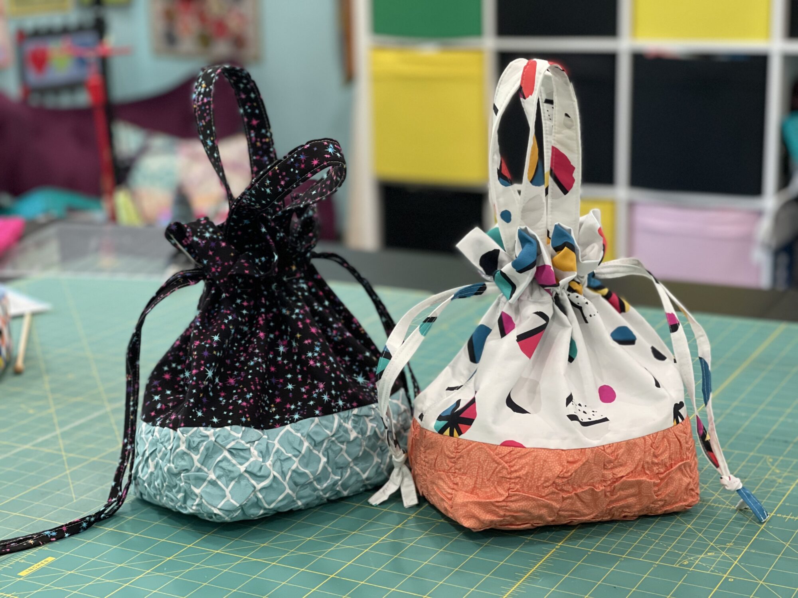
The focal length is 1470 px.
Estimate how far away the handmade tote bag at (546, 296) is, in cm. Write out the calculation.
Endpoints: (535, 60), (535, 526)
Actual span ≈ 37.3 cm
Span in the image = 526 − 60 = 466 px
Depth = focal length × actual span ÷ span in the image = 1470 × 37.3 ÷ 466 = 117.7 cm
